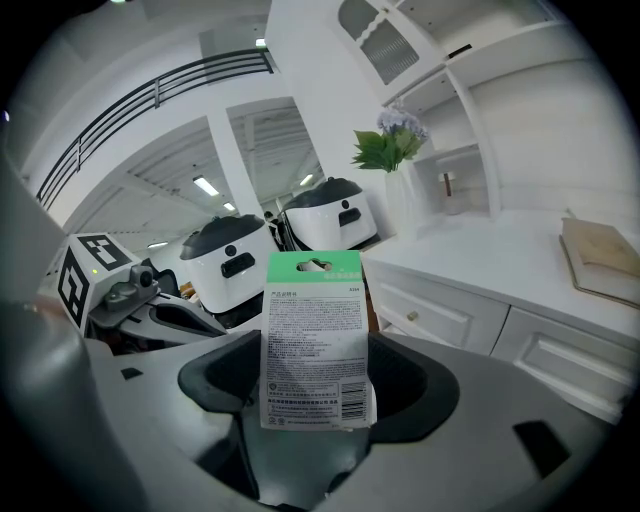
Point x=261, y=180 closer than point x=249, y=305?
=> no
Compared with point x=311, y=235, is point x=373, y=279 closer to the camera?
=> yes
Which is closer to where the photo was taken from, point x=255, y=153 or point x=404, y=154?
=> point x=404, y=154
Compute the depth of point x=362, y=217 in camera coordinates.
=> about 88.9 cm
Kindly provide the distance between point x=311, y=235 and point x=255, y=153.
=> about 253.1 cm
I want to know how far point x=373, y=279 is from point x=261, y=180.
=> about 404.4 cm
